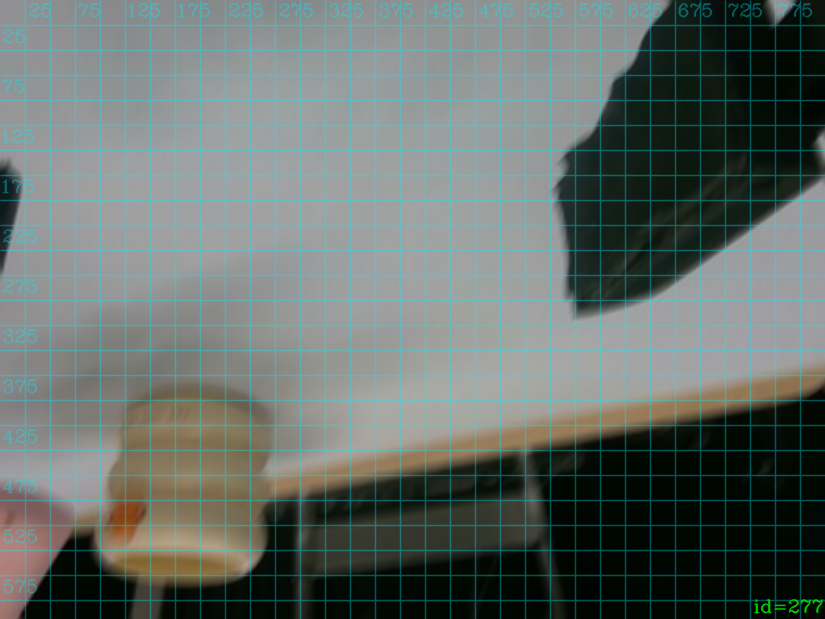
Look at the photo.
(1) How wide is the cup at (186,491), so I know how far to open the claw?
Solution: About 9.6 centimeters
